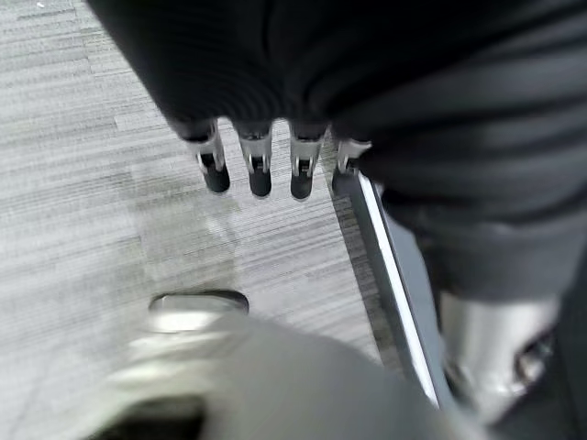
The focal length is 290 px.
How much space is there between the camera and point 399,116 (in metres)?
0.058

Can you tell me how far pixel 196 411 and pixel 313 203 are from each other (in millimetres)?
571

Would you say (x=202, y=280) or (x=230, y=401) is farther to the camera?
(x=202, y=280)

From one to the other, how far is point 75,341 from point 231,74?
0.653m

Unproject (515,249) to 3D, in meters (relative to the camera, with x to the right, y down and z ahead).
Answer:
(0.045, 0.003, 0.060)

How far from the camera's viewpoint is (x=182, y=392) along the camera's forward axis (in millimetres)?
175

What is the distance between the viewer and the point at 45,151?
0.556 meters

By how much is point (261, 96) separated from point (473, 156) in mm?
52

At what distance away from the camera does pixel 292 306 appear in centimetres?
65.0

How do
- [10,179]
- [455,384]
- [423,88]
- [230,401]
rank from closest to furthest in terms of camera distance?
[423,88], [455,384], [230,401], [10,179]

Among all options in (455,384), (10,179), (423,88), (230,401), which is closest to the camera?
(423,88)

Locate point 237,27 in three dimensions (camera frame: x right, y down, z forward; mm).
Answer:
(-12, -40, 55)

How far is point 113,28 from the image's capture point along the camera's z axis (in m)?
0.061

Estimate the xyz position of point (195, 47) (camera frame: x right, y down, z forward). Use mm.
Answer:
(-22, -40, 61)

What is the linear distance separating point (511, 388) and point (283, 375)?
12.4 centimetres

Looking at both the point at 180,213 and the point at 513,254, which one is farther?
the point at 180,213

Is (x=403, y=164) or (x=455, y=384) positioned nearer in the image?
(x=403, y=164)

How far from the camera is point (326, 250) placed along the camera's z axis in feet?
2.267

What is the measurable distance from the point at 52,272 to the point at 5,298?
0.085m

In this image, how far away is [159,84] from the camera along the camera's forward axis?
0.078m

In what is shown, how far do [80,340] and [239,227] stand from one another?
0.363 m

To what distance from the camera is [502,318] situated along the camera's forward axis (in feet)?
0.224

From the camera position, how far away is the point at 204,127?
11.4 centimetres
